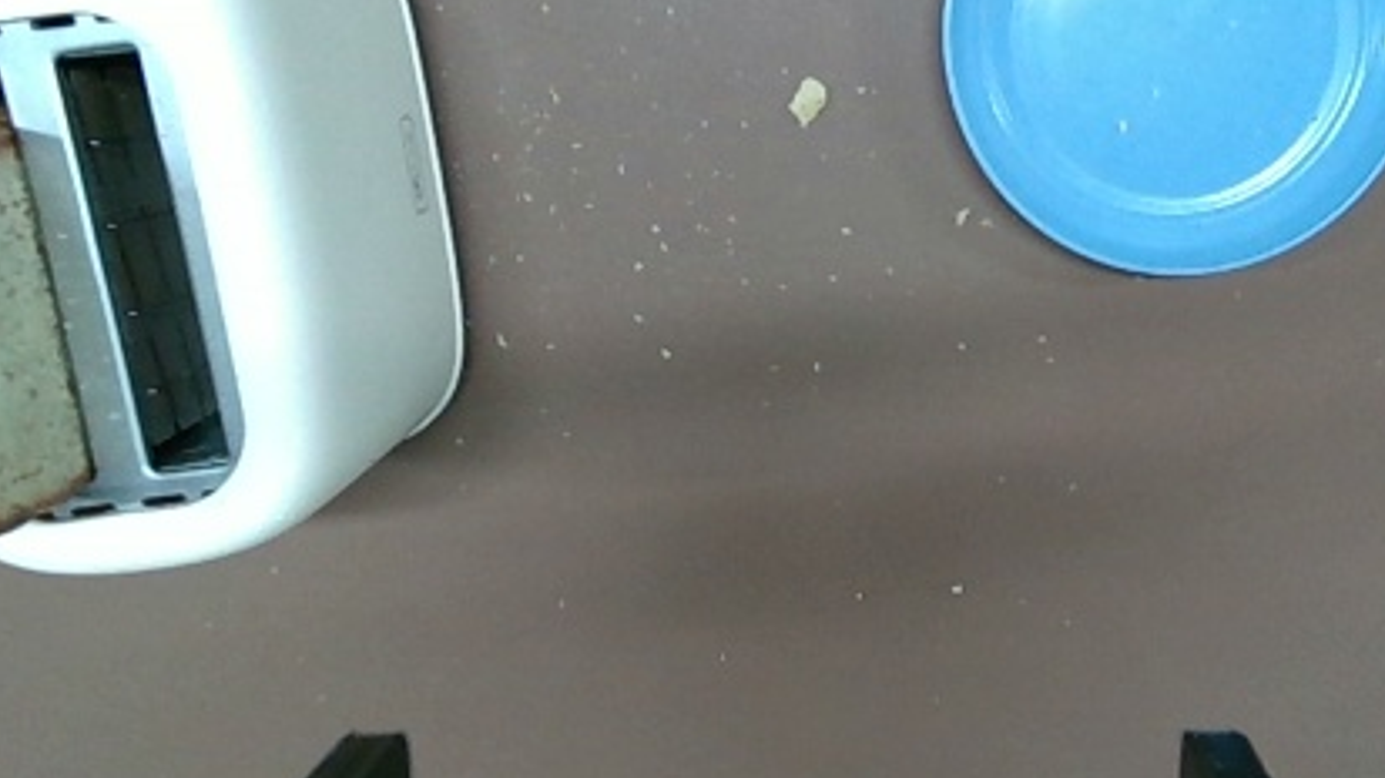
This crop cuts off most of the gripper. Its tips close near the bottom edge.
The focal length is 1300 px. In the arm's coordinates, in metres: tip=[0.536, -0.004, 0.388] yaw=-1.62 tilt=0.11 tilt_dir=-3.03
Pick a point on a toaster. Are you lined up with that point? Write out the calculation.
Toaster: at (189, 35)
Spot straight below the gripper: (842, 231)
Gap right in the picture ≈ -0.185 m
Gap up in the picture ≈ 0.090 m
Picture right, in the arm's axes = (cos(yaw), sin(yaw)) = (cos(-1.62), sin(-1.62)) = (-0.049, -0.999)
Picture up, in the arm's axes = (-sin(yaw), cos(yaw)) = (0.999, -0.049)
Move = gap right × picture right + gap up × picture up = -0.185 × (-0.049, -0.999) + 0.090 × (0.999, -0.049) = (0.099, 0.180) m
Target = tip + move = (0.536, -0.004) + (0.099, 0.180) = (0.635, 0.176) m
Distance to move = √(0.099² + 0.180²) = 0.205 m
Lined up (within 0.02 m)? 0.205 ≥ 0.02, so no
